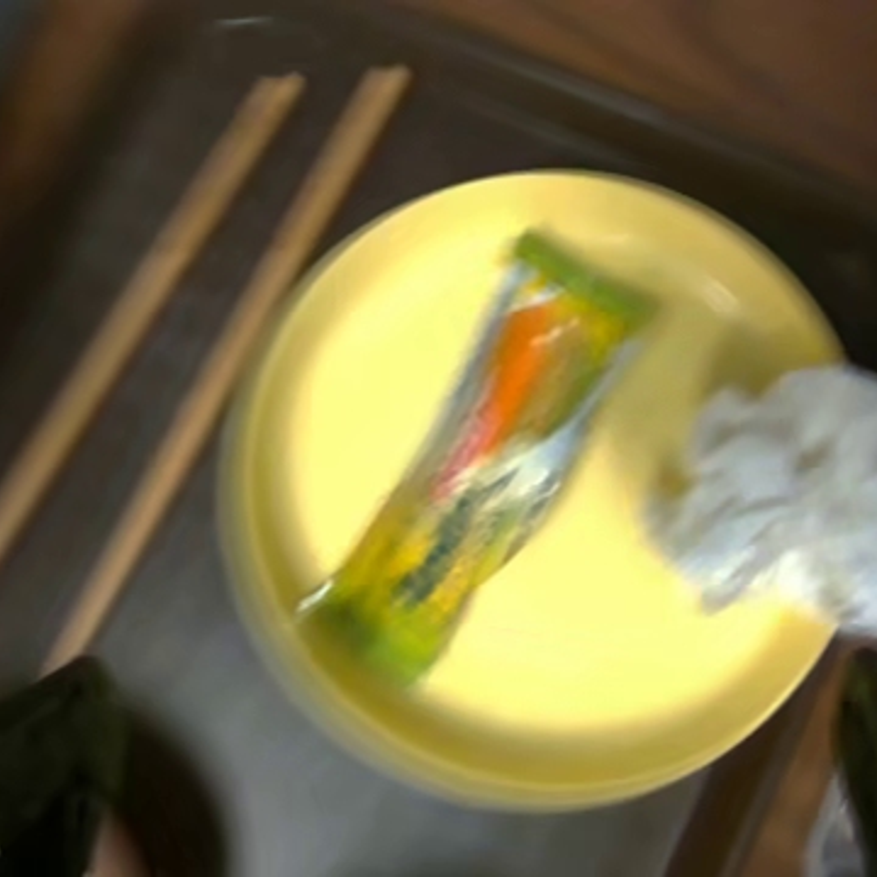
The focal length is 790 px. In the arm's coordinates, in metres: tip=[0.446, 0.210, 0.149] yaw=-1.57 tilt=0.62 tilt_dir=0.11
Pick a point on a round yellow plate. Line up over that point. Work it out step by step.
Round yellow plate: at (595, 690)
Going straight down, the gripper lands at: (501, 639)
Error right in the picture ≈ 0.028 m
Error up in the picture ≈ -0.014 m
Picture right, in the arm's axes = (cos(yaw), sin(yaw)) = (cos(-1.57), sin(-1.57)) = (0.001, -1.000)
Picture up, in the arm's axes = (-sin(yaw), cos(yaw)) = (1.000, 0.001)
Move = error right · picture right + error up · picture up = 0.028 · (0.001, -1.000) + (-0.014) · (1.000, 0.001) = (-0.014, -0.028) m
New position = tip + move = (0.446, 0.210) + (-0.014, -0.028) = (0.432, 0.182) m
Distance to move = √((-0.014)² + (-0.028)²) = 0.031 m
Lined up before the move (within 0.02 m)? 0.031 ≥ 0.02, so no
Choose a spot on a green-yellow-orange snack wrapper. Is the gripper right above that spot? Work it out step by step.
Green-yellow-orange snack wrapper: at (464, 510)
Going straight down, the gripper lands at: (501, 639)
Error right in the picture ≈ -0.011 m
Error up in the picture ≈ 0.039 m
Picture right, in the arm's axes = (cos(yaw), sin(yaw)) = (cos(-1.57), sin(-1.57)) = (0.001, -1.000)
Picture up, in the arm's axes = (-sin(yaw), cos(yaw)) = (1.000, 0.001)
Move = error right · picture right + error up · picture up = -0.011 · (0.001, -1.000) + 0.039 · (1.000, 0.001) = (0.039, 0.011) m
New position = tip + move = (0.446, 0.210) + (0.039, 0.011) = (0.485, 0.221) m
Distance to move = √(0.039² + 0.011²) = 0.041 m
Lined up (within 0.02 m)? 0.041 ≥ 0.02, so no
